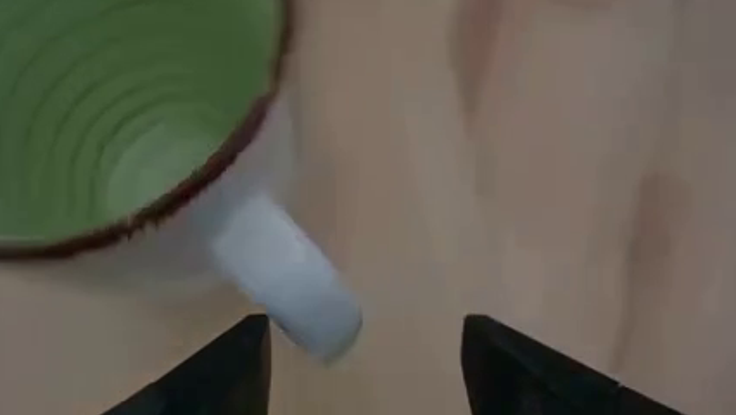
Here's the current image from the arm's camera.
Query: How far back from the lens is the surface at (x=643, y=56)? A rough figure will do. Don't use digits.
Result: Thirty-nine centimetres.
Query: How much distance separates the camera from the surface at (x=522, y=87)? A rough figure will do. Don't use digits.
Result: Thirty-eight centimetres.
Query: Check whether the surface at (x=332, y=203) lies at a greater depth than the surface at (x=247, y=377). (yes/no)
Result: Yes.
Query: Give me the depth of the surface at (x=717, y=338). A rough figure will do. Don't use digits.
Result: Thirty-three centimetres.
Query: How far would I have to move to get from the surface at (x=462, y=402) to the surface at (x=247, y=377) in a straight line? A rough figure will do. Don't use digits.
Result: Eleven centimetres.
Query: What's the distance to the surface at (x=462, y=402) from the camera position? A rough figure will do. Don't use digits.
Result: Eighteen centimetres.
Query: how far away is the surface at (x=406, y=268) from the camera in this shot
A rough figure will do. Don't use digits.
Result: Nineteen centimetres.
